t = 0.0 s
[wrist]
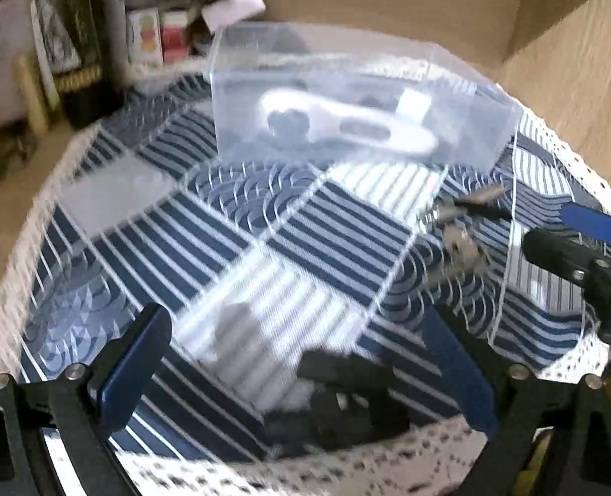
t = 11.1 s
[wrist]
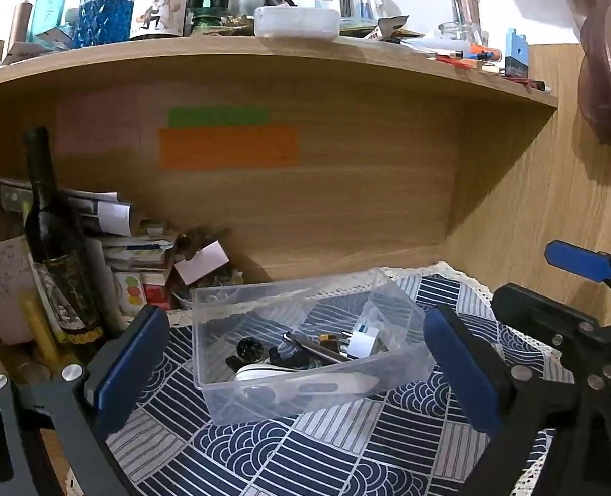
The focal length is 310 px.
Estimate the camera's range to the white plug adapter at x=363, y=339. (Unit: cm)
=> 35.2
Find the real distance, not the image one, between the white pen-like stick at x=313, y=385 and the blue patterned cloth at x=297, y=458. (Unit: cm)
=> 7.5
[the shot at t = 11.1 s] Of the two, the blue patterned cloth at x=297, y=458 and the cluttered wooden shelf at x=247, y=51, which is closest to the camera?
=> cluttered wooden shelf
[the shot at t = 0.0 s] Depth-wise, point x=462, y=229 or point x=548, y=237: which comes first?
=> point x=548, y=237
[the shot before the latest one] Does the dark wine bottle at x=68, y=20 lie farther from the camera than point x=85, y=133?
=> nope
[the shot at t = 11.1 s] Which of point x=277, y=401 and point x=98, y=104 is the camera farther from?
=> point x=98, y=104
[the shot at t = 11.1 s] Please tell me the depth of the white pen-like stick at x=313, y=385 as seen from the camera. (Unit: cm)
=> 26.3
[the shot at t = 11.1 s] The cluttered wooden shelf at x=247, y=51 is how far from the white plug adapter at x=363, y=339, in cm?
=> 32.1
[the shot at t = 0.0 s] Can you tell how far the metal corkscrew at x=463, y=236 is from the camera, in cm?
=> 19.3
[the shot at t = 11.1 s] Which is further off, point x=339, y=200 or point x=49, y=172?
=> point x=339, y=200
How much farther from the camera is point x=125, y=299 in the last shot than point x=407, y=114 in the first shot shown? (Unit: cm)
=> 15.6
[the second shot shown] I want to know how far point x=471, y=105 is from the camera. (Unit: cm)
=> 45.5
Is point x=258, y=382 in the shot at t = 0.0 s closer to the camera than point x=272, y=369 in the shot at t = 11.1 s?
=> yep
